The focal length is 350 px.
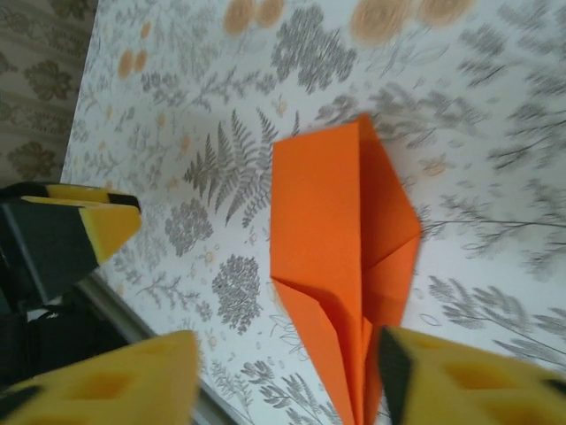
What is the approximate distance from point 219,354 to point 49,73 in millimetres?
578

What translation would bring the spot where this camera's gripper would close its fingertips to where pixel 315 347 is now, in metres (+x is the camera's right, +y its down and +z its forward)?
(0.017, 0.048, 0.120)

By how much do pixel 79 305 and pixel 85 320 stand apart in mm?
52

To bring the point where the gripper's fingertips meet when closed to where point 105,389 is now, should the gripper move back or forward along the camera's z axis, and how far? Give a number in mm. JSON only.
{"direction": "back", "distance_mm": 24}

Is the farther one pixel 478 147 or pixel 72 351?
pixel 72 351

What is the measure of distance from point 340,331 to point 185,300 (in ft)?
0.60

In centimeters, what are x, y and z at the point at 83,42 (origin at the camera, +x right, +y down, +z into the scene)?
(-35.9, -30.1, 60.7)

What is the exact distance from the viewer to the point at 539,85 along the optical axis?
0.17 metres

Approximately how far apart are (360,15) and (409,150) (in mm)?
104

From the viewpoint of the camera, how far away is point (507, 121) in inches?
6.85

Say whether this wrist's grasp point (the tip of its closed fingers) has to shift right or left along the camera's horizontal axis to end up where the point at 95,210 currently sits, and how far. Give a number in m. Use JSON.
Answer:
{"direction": "left", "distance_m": 0.110}

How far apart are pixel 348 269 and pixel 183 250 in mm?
196

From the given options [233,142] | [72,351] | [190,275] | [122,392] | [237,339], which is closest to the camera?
[122,392]

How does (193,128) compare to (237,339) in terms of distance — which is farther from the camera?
(193,128)

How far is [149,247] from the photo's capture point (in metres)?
0.37

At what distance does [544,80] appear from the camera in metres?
0.17

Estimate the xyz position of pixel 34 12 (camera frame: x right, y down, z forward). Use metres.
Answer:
(-0.404, -0.320, 0.550)

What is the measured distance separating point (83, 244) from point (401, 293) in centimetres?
18.2

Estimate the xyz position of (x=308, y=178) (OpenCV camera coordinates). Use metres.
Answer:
(0.014, -0.021, 0.220)

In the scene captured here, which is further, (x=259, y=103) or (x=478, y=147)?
(x=259, y=103)

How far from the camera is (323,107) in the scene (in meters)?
0.25

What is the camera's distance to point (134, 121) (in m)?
0.42

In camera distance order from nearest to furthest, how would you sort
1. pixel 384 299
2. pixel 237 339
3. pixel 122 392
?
pixel 122 392 < pixel 384 299 < pixel 237 339

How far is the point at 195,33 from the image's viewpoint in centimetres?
35.6

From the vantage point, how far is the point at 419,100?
0.20 m

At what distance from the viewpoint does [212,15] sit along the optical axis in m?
0.34

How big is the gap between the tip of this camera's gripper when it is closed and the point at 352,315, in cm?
10.5
